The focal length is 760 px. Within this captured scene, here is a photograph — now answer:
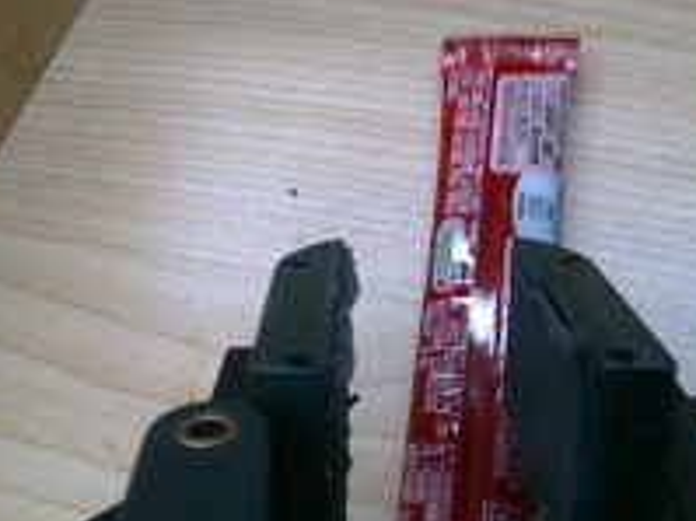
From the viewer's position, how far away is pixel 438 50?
0.167 m

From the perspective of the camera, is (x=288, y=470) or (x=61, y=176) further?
(x=61, y=176)

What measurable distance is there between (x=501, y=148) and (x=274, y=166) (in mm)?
48

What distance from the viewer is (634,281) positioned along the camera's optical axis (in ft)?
0.440

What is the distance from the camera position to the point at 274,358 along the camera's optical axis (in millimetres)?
74

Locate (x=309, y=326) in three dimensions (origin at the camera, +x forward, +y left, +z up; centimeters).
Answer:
(8.0, 0.4, -0.7)

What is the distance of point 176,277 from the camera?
0.154 m

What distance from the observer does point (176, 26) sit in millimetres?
187

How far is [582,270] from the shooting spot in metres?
0.087

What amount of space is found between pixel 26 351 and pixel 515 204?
10.0 centimetres

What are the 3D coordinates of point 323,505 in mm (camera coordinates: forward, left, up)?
(75, 2, -24)

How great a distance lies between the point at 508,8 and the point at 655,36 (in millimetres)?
32

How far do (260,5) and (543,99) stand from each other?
77mm

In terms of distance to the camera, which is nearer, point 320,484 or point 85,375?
point 320,484

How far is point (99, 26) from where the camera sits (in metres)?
0.192

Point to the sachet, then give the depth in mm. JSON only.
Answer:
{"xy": [491, 180], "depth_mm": 140}

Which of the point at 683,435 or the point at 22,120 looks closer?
the point at 683,435

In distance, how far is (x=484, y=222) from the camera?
0.446 feet
